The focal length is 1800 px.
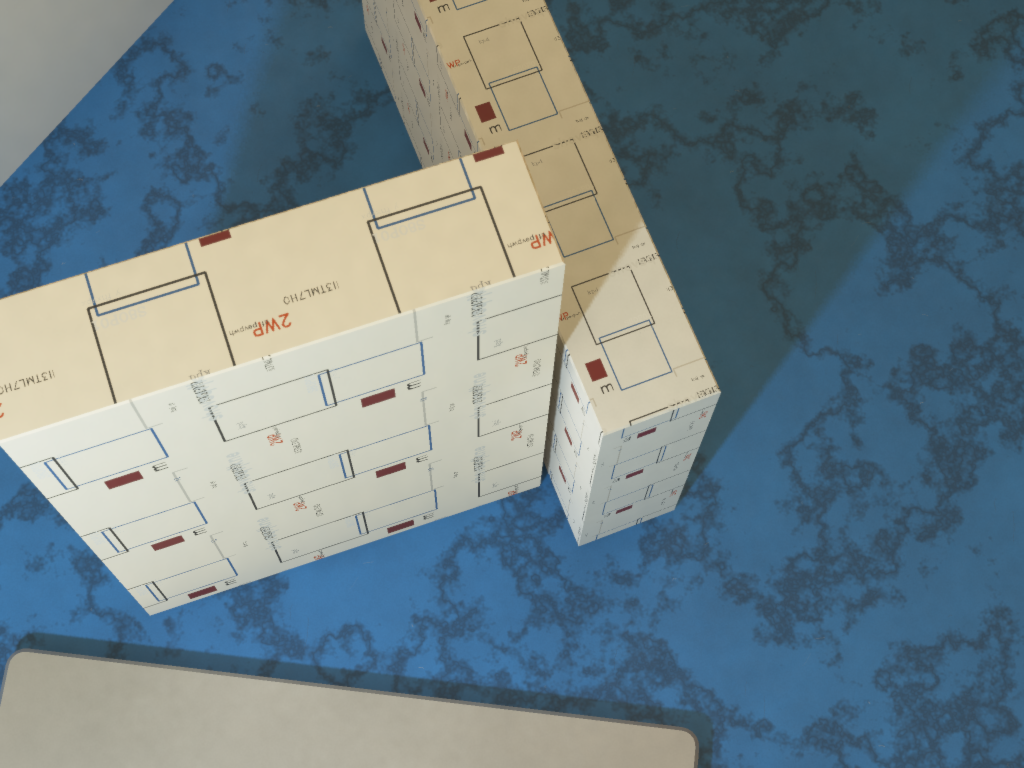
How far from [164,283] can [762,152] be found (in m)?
0.436

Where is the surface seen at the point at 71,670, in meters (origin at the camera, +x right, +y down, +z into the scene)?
(-0.210, 0.137, 0.859)

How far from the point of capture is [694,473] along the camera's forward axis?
907mm

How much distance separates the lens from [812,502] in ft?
2.964

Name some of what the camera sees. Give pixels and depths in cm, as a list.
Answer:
- box [292, 379]: 64.2 cm

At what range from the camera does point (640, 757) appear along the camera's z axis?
850 millimetres

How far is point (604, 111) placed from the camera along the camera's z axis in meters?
0.971

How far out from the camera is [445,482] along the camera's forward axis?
83.7 cm

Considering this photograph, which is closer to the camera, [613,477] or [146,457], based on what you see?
[146,457]

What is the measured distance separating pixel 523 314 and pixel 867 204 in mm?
355

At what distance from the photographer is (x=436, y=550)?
35.14 inches

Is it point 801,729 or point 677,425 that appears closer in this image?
point 677,425

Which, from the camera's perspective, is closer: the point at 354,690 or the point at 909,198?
the point at 354,690

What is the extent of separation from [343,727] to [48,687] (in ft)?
0.465

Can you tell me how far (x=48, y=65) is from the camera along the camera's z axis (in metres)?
0.918

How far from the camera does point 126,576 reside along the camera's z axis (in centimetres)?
80.2

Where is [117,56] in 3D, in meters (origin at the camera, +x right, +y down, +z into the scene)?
(-0.213, -0.177, 0.974)

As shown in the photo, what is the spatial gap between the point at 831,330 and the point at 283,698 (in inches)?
13.20
